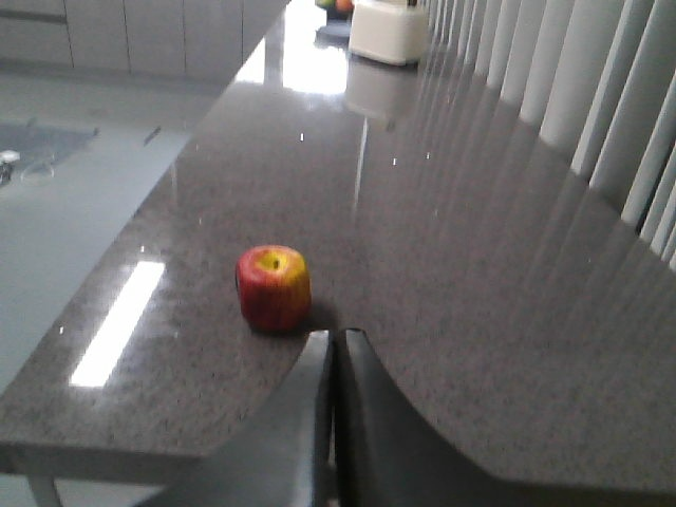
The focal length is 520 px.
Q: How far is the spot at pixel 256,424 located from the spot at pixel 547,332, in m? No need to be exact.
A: 0.50
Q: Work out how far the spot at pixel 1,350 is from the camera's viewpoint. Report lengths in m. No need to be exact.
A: 1.55
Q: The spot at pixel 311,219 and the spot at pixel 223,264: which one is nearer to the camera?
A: spot at pixel 223,264
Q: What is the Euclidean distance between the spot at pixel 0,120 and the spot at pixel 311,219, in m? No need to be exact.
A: 3.26
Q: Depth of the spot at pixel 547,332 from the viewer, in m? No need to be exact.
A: 0.52
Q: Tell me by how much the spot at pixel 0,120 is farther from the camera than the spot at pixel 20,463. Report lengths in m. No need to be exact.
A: 2.80
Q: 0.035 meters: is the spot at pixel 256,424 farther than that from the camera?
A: Yes.
